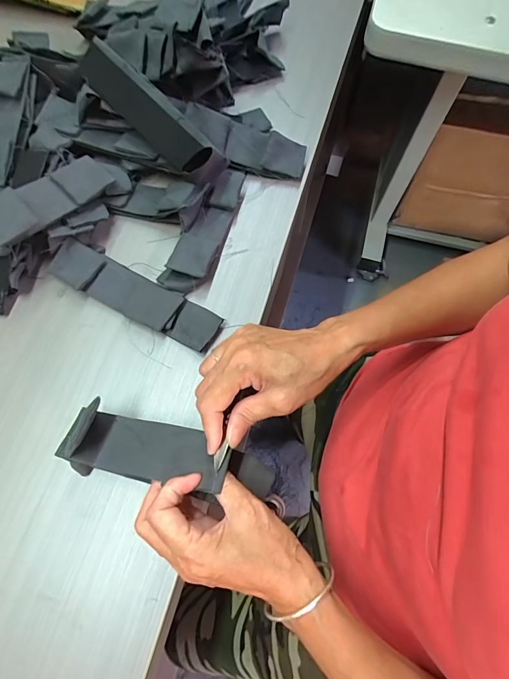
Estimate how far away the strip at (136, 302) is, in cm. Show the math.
Edges: (54, 255), (216, 338)
Physical span ≈ 19.6 cm
Apparent span = √((216 − 54)² + (338 − 255)²) = 182 px
Focal length ≈ 360 px
Distance = focal length × physical span / apparent span = 360 × 19.6 / 182 = 38.8 cm
